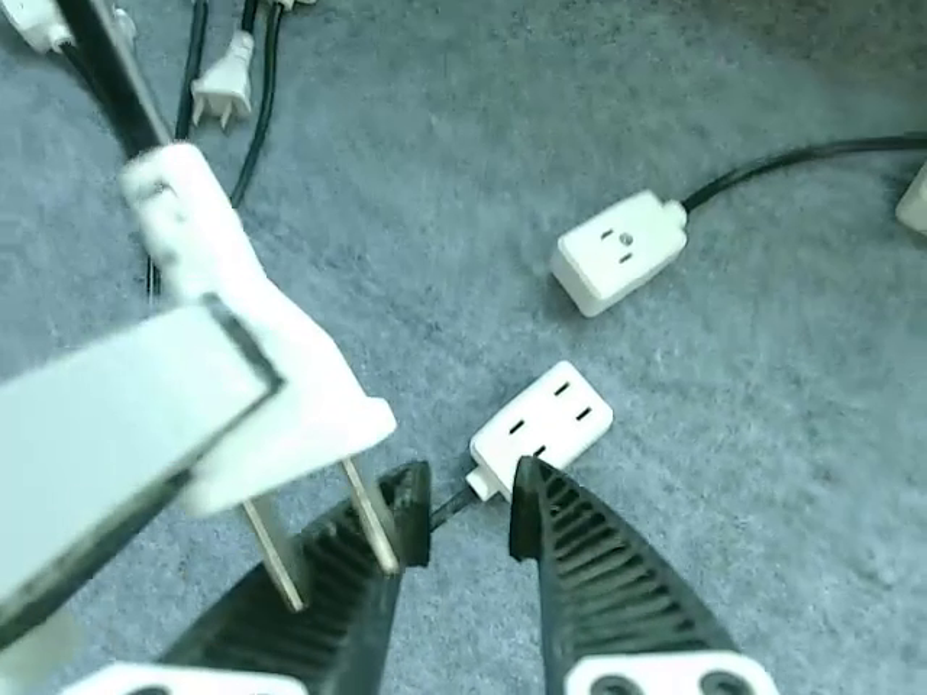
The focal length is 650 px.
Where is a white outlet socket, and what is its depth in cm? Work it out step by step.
Pixel: (543, 423)
Edges: (472, 488), (592, 388)
Apparent size = √((592 - 472)² + (488 - 388)²) = 156 px
Actual size ≈ 5.7 cm
Depth = focal length · actual size / apparent size = 650 · 5.7 / 156 = 23.8 cm
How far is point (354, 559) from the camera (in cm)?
9.4
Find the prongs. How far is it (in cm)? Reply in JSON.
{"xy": [372, 519], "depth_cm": 9.6}
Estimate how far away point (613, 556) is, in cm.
9.5
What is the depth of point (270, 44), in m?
0.28
